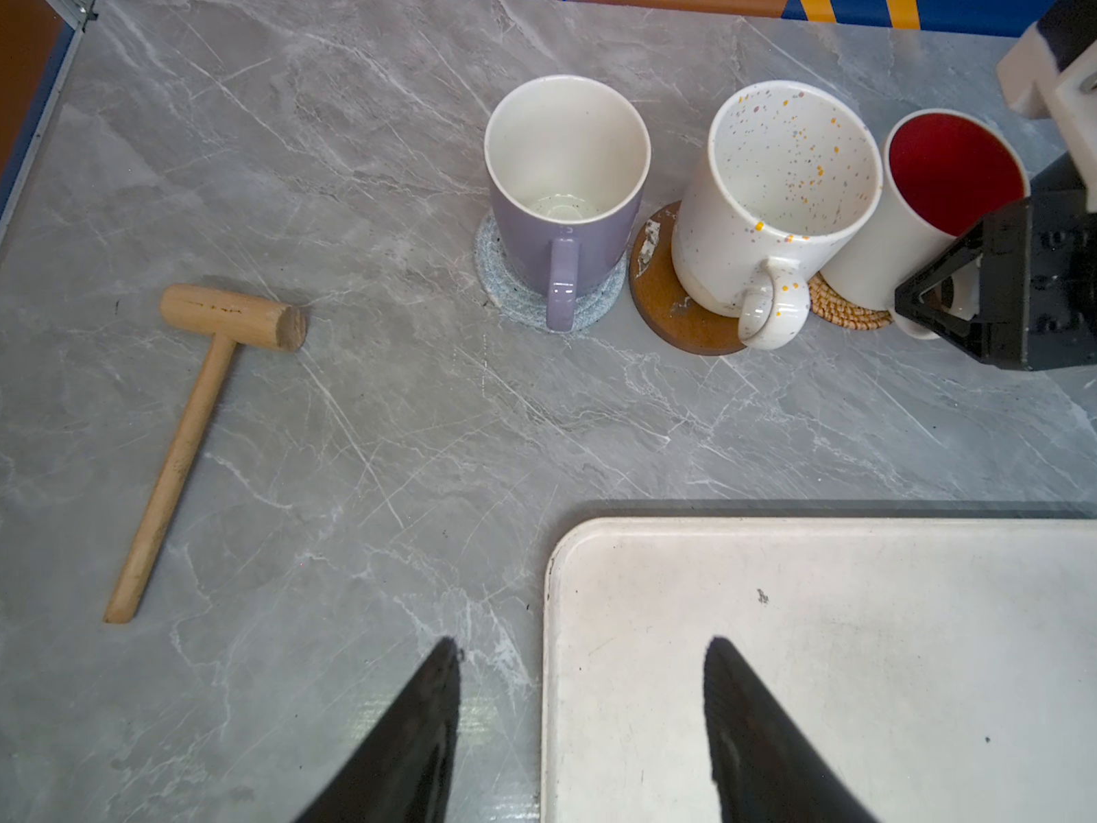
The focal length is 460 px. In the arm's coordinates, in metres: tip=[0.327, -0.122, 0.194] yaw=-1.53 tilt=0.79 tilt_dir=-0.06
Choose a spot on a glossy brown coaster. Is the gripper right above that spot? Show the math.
Glossy brown coaster: pixel (694, 330)
Spot straight below the gripper: (558, 601)
Error right in the picture ≈ 0.088 m
Error up in the picture ≈ 0.156 m
Picture right, in the arm's axes = (cos(yaw), sin(yaw)) = (cos(-1.53), sin(-1.53)) = (0.041, -0.999)
Picture up, in the arm's axes = (-sin(yaw), cos(yaw)) = (0.999, 0.041)
Move = error right × picture right + error up × picture up = 0.088 × (0.041, -0.999) + 0.156 × (0.999, 0.041) = (0.159, -0.082) m
Goal = tip + move = (0.327, -0.122) + (0.159, -0.082) = (0.486, -0.204) m
Distance to move = √(0.159² + (-0.082)²) = 0.179 m
Lined up (within 0.02 m)? 0.179 ≥ 0.02, so no
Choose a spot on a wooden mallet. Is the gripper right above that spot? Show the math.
Wooden mallet: pixel (241, 318)
Spot straight below the gripper: (558, 601)
Error right in the picture ≈ -0.188 m
Error up in the picture ≈ 0.149 m
Picture right, in the arm's axes = (cos(yaw), sin(yaw)) = (cos(-1.53), sin(-1.53)) = (0.041, -0.999)
Picture up, in the arm's axes = (-sin(yaw), cos(yaw)) = (0.999, 0.041)
Move = error right × picture right + error up × picture up = -0.188 × (0.041, -0.999) + 0.149 × (0.999, 0.041) = (0.141, 0.194) m
Goal = tip + move = (0.327, -0.122) + (0.141, 0.194) = (0.468, 0.072) m
Distance to move = √(0.141² + 0.194²) = 0.240 m
Lined up (within 0.02 m)? 0.240 ≥ 0.02, so no
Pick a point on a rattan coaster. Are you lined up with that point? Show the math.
Rattan coaster: pixel (858, 318)
Spot straight below the gripper: (558, 601)
Error right in the picture ≈ 0.208 m
Error up in the picture ≈ 0.170 m
Picture right, in the arm's axes = (cos(yaw), sin(yaw)) = (cos(-1.53), sin(-1.53)) = (0.041, -0.999)
Picture up, in the arm's axes = (-sin(yaw), cos(yaw)) = (0.999, 0.041)
Move = error right × picture right + error up × picture up = 0.208 × (0.041, -0.999) + 0.170 × (0.999, 0.041) = (0.178, -0.201) m
Goal = tip + move = (0.327, -0.122) + (0.178, -0.201) = (0.505, -0.323) m
Distance to move = √(0.178² + (-0.201)²) = 0.268 m
Lined up (within 0.02 m)? 0.268 ≥ 0.02, so no
